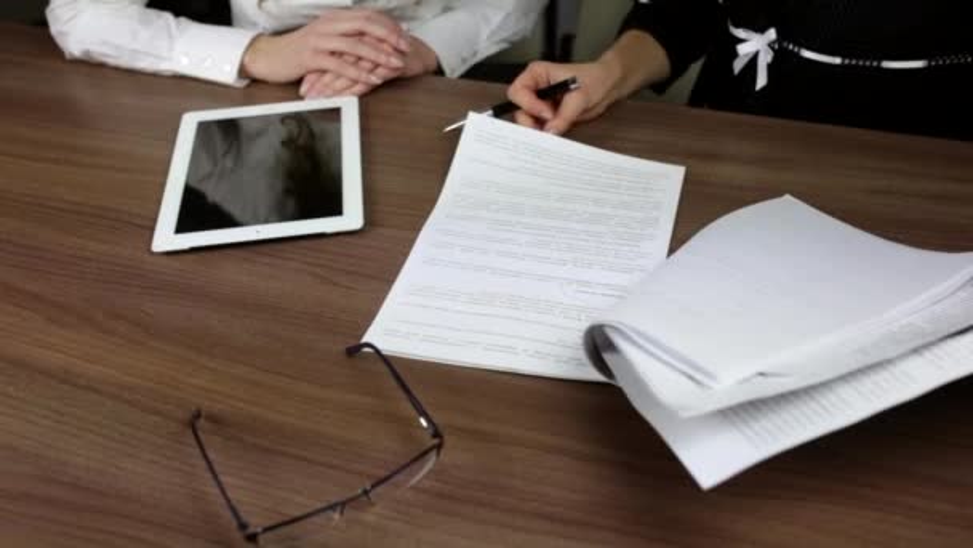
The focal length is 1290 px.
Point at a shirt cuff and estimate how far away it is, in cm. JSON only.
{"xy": [212, 52], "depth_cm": 137.3}
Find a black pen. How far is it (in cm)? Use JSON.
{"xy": [514, 106], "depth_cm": 128.3}
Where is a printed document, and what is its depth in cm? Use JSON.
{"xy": [525, 252], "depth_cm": 111.3}
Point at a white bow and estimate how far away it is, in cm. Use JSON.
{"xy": [754, 48], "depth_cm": 140.2}
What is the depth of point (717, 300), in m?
0.97
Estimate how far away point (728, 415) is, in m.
0.91
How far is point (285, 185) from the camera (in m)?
1.19
